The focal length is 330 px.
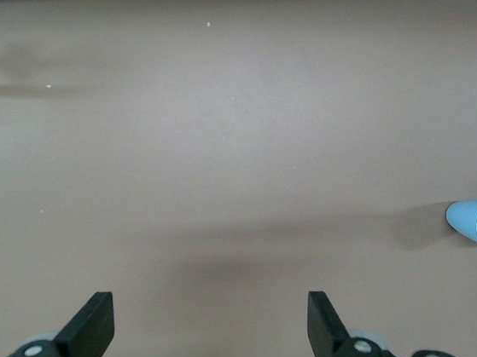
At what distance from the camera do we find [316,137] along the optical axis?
62.4cm

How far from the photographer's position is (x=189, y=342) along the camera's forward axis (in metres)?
0.66

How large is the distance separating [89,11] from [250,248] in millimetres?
547

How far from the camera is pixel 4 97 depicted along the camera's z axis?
2.052 feet

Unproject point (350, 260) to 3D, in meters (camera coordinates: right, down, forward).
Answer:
(0.216, 0.158, 0.643)

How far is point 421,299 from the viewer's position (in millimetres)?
648

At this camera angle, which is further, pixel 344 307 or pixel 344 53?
pixel 344 307

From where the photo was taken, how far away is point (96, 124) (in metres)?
0.63

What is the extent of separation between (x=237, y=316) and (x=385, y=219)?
13.49 inches

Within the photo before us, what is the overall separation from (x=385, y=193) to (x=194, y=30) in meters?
0.47

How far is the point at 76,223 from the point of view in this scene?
0.65m

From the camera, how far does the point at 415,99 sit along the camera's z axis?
2.021 feet

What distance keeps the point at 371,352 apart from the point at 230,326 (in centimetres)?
60.8

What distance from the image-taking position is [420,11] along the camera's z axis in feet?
1.98

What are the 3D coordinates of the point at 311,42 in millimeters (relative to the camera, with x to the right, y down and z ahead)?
(136, -251, 609)

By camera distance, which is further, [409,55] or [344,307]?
[344,307]

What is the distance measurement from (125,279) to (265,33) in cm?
54.7

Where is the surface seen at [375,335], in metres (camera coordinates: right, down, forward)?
(0.270, 0.309, 0.654)

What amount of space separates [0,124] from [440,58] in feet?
2.77

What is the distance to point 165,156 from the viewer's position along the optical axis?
0.63 m
